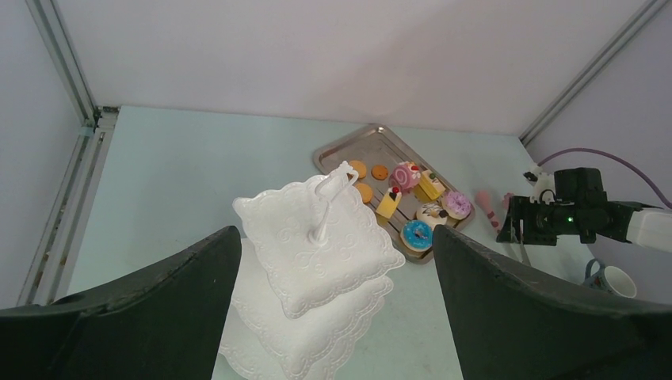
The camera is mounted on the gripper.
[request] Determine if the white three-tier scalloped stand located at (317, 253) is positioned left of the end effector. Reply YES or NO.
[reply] YES.
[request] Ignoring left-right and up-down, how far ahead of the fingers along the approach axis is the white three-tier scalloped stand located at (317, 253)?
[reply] 102 millimetres.
